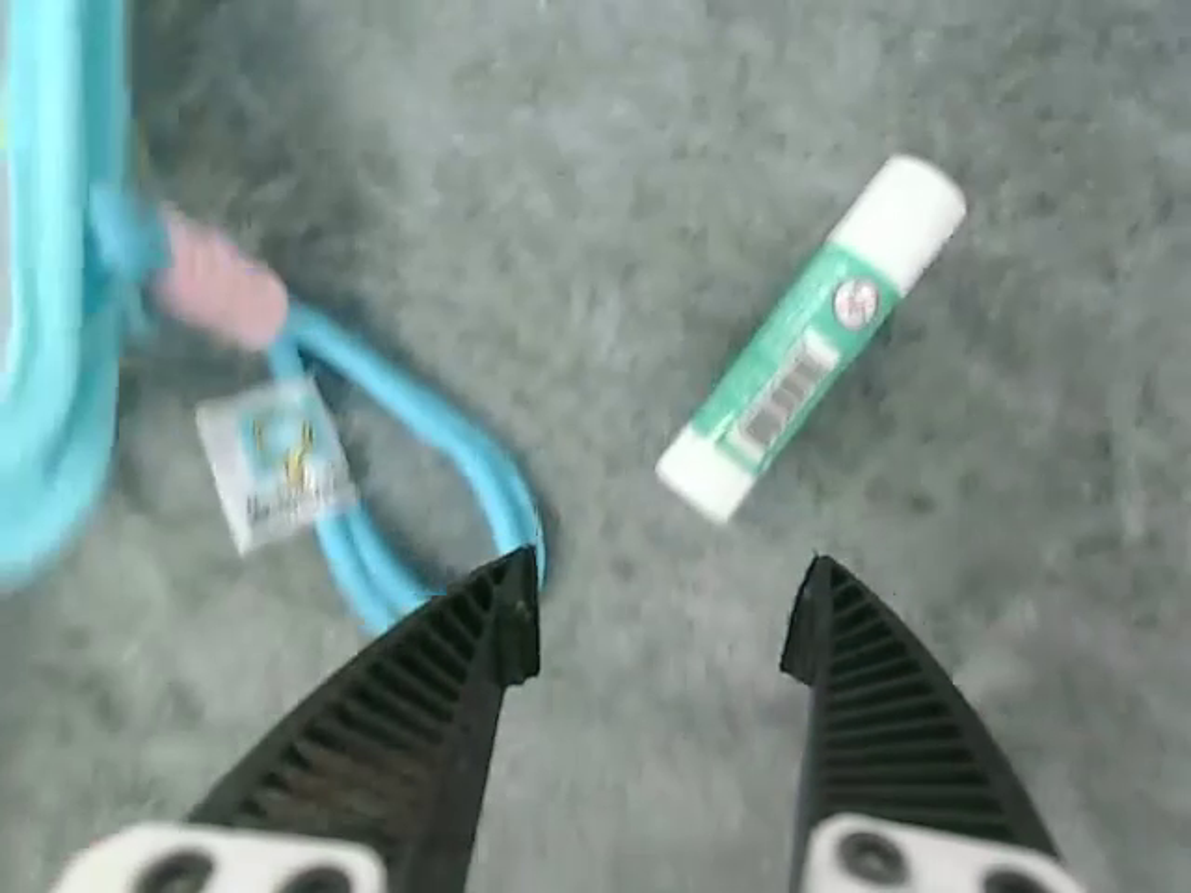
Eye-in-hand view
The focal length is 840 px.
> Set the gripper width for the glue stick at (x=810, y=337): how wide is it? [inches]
0.8 inches
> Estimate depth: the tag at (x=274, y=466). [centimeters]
19.3 centimeters
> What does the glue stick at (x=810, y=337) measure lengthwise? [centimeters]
9.0 centimeters
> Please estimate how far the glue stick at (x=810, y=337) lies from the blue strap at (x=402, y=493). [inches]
3.9 inches
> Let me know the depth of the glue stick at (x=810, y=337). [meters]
0.182 meters
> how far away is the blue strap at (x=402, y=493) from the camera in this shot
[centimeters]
19.4 centimeters
